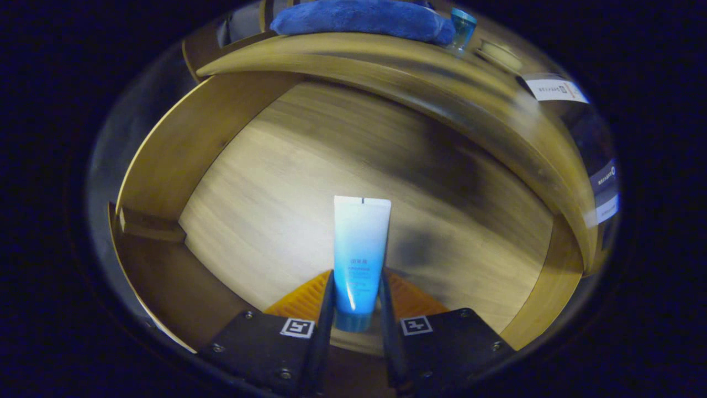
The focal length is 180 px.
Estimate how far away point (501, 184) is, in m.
0.17
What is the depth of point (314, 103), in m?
0.19
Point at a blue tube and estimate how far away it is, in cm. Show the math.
Pixel: (360, 260)
Edges: (334, 263), (383, 266)
Size in pixels = sqrt((383 - 334)^2 + (266 - 263)^2) = 49 px
Real size: about 3.4 cm
Distance from the camera = focal length * real size / size in pixels = 180 * 3.4 / 49 = 12.5 cm
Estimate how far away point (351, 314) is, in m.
0.11
